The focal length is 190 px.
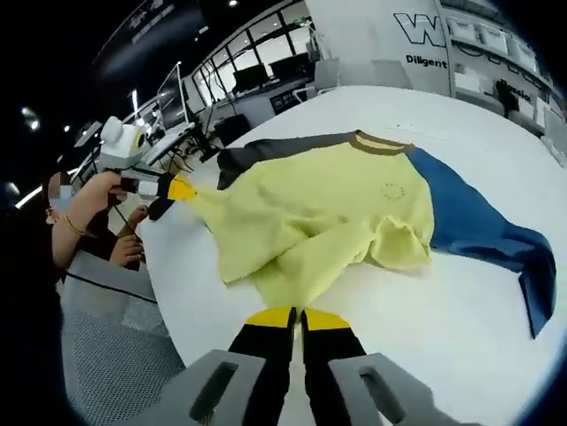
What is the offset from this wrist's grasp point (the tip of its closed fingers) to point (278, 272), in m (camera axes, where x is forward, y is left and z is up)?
(0.060, 0.027, 0.004)

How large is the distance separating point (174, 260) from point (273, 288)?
198mm

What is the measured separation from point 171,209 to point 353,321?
45.9 cm

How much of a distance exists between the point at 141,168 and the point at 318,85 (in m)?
2.15

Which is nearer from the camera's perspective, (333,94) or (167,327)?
(167,327)

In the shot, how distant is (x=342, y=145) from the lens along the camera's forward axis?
13.21 inches

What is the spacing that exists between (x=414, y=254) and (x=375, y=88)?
37.02 inches

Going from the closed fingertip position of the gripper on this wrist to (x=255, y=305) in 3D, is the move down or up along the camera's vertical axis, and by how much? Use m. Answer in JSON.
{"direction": "down", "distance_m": 0.032}

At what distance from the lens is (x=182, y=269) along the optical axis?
245 mm

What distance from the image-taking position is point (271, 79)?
2.66 meters

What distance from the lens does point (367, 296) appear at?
0.15 metres

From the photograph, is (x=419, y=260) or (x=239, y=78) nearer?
(x=419, y=260)

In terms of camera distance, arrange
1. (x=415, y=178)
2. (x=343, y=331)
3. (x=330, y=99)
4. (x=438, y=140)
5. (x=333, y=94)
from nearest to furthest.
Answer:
(x=343, y=331)
(x=415, y=178)
(x=438, y=140)
(x=330, y=99)
(x=333, y=94)

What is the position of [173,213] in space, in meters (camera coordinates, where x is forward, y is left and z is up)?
(0.379, 0.288, 0.021)

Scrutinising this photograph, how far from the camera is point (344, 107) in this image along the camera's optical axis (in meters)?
0.53

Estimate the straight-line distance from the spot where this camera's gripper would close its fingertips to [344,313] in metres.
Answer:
0.05

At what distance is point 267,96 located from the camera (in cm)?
173.8

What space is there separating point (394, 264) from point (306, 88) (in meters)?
2.35

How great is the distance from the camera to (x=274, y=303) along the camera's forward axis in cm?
17.2

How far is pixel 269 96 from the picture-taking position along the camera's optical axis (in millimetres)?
1753

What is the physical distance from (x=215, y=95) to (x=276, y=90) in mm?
4119

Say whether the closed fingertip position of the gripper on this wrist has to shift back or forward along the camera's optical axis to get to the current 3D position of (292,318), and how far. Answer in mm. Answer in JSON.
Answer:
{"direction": "back", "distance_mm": 36}

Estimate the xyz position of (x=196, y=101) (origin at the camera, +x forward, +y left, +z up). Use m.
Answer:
(4.610, 3.239, 3.993)

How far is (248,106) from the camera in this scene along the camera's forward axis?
198.4cm

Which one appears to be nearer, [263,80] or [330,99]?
[330,99]

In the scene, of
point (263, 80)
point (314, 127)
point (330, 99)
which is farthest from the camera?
point (263, 80)

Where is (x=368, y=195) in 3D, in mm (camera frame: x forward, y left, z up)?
(230, -97, 35)
